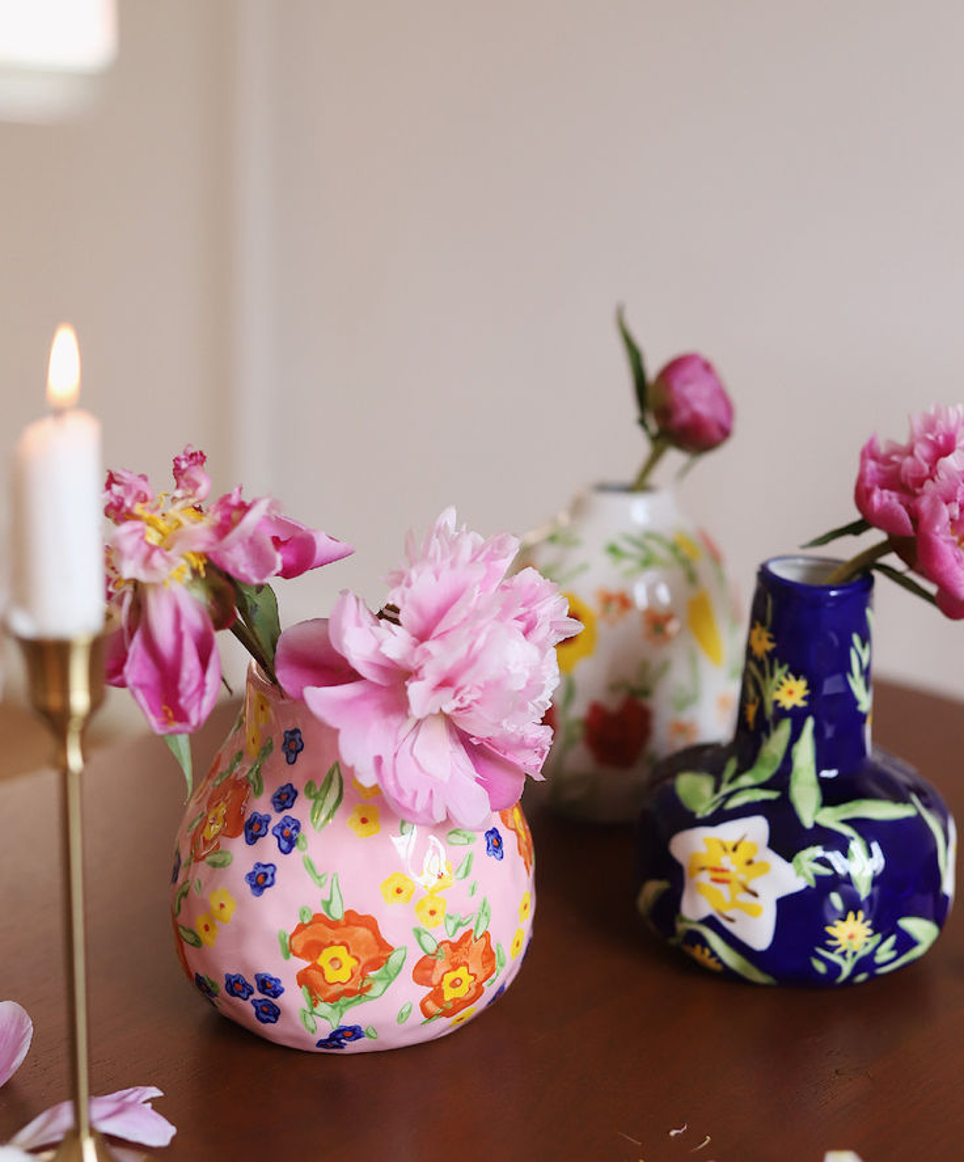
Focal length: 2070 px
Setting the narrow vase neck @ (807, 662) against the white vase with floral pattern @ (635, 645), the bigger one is the white vase with floral pattern.
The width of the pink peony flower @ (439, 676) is 0.080 meters.
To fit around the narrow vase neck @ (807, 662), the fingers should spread 0.041 meters.
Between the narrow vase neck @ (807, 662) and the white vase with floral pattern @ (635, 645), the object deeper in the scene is the white vase with floral pattern.
